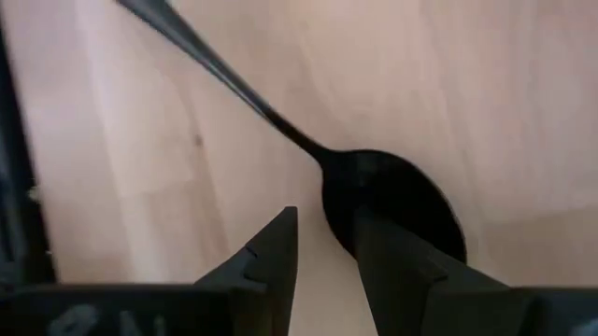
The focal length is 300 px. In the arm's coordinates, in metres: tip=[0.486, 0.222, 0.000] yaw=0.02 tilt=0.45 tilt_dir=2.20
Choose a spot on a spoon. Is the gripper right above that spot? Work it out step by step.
Spoon: at (383, 200)
Going straight down, the gripper lands at: (328, 218)
Offset right in the picture ≈ 0.019 m
Offset up in the picture ≈ 0.009 m
Picture right, in the arm's axes = (cos(yaw), sin(yaw)) = (cos(0.02), sin(0.02)) = (1.000, 0.020)
Picture up, in the arm's axes = (-sin(yaw), cos(yaw)) = (-0.020, 1.000)
Move = offset right × picture right + offset up × picture up = 0.019 × (1.000, 0.020) + 0.009 × (-0.020, 1.000) = (0.019, 0.009) m
Target = tip + move = (0.486, 0.222) + (0.019, 0.009) = (0.505, 0.231) m
Length of the move = √(0.019² + 0.009²) = 0.021 m
Lined up (within 0.02 m)? 0.021 ≥ 0.02, so no
